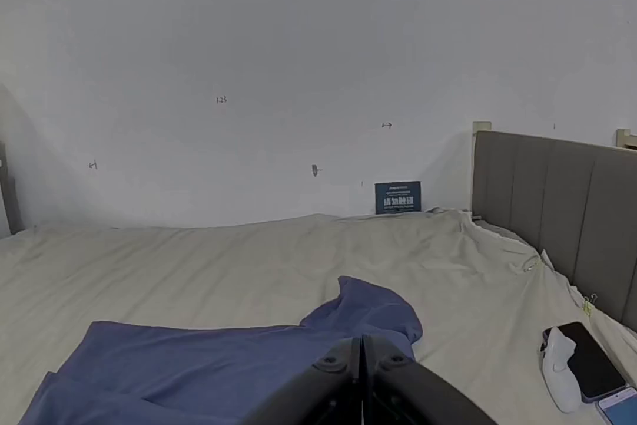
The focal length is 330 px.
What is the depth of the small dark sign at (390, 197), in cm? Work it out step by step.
Actual span ≈ 17.4 cm
Edges: (375, 198), (420, 196)
Apparent span = √((420 − 375)² + (198 − 196)²) = 45 px
Distance from the camera = focal length × actual span ÷ apparent span = 330 × 17.4 ÷ 45 = 127.6 cm
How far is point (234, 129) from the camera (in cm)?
116.0
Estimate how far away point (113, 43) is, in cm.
101.5
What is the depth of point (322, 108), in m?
1.180
